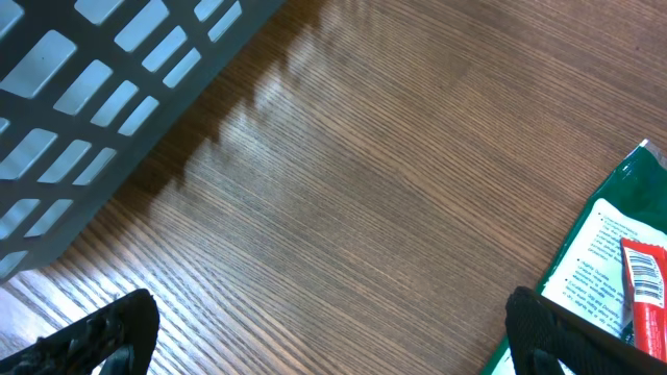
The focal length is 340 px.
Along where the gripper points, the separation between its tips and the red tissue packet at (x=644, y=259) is 90 mm.
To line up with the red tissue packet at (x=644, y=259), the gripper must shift right.
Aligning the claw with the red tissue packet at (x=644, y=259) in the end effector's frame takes 185 mm to the right and 54 mm down.
